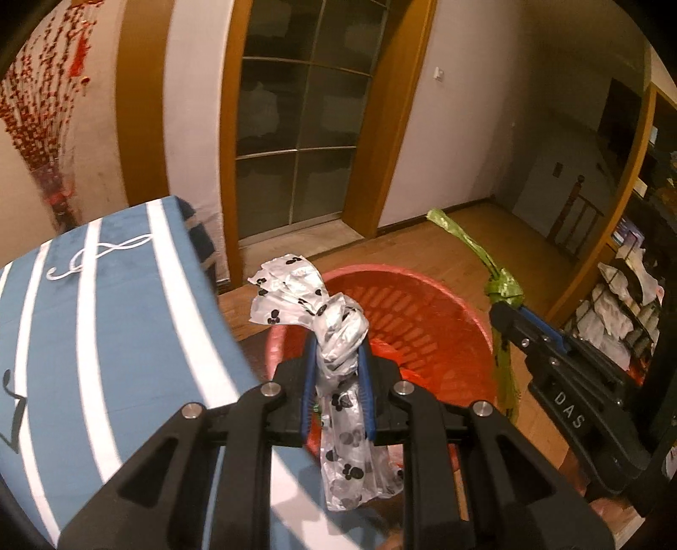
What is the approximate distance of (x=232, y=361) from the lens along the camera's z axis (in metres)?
0.21

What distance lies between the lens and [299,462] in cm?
16.0

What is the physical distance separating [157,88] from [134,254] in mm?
612

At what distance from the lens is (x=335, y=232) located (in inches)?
70.15

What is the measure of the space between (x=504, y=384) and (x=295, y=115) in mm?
1406

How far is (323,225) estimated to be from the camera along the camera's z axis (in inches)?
71.42

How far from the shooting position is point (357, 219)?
1.77 metres

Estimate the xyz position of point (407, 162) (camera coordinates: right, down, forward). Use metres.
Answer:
(0.459, -0.742, 1.531)

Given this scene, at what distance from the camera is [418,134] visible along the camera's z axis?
141.0cm

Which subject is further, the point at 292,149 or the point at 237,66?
the point at 292,149

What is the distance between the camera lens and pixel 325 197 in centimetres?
168.4

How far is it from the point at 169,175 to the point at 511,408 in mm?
1002

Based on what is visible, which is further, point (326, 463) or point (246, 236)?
point (246, 236)

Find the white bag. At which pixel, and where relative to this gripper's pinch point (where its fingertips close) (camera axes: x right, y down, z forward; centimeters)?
[338, 339], offset (0.1, -0.9, -2.4)

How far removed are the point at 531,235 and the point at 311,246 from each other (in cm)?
308.9

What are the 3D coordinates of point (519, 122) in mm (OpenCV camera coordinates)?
(2368, -1995, 2292)

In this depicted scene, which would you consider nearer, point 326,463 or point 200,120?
point 326,463

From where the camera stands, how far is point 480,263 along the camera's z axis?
6.151 feet
